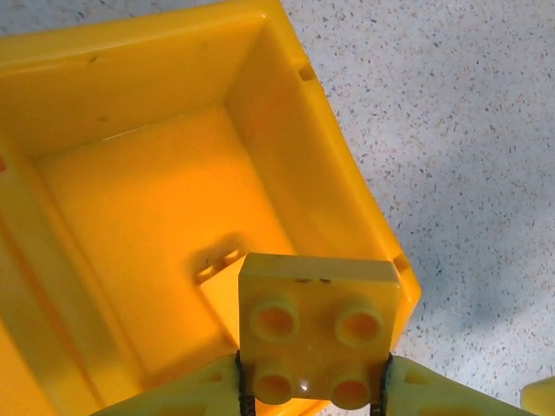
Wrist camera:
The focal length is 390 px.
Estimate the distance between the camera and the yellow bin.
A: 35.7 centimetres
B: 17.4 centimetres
B
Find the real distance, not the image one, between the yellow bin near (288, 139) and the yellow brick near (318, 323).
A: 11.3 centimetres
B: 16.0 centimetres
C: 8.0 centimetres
A
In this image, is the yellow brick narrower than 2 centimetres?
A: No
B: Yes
A
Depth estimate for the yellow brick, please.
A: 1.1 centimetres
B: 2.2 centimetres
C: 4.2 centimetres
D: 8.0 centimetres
D
